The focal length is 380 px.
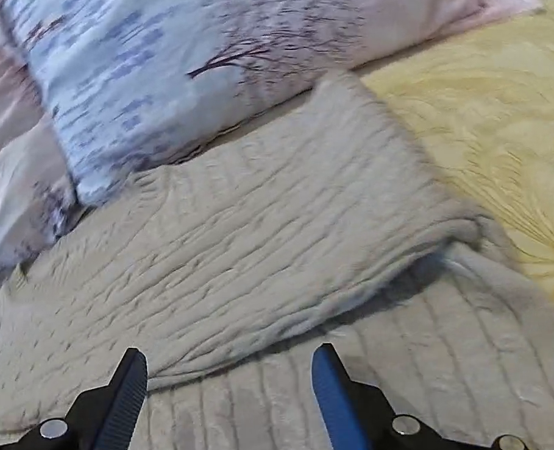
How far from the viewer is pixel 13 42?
0.276 metres

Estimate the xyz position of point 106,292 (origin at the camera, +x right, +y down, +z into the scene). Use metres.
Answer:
(-0.109, 0.043, 0.222)

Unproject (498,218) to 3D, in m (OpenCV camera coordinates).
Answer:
(0.094, -0.005, 0.140)

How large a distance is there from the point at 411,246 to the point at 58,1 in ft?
1.101

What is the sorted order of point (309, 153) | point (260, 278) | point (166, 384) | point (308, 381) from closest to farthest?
point (308, 381), point (166, 384), point (260, 278), point (309, 153)

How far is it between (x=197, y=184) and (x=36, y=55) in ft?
0.699

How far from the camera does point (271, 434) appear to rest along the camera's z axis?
0.114 metres

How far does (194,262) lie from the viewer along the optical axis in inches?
7.85

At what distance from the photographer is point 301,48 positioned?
25.7cm

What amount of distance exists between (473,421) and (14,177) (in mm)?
396

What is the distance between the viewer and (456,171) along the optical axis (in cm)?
16.8

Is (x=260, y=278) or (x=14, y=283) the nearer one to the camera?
(x=260, y=278)

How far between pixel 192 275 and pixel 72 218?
0.718 feet

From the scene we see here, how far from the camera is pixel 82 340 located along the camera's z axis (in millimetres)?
199

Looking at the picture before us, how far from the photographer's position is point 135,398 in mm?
97

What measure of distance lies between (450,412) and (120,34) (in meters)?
0.308

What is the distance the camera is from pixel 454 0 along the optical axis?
0.258 meters

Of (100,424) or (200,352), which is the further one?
(200,352)

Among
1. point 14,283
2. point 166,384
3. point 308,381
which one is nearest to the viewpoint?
point 308,381

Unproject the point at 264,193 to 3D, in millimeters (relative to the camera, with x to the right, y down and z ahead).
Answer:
(-7, -18, 214)

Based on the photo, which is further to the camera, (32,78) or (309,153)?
(32,78)

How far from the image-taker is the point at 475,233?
0.118 m
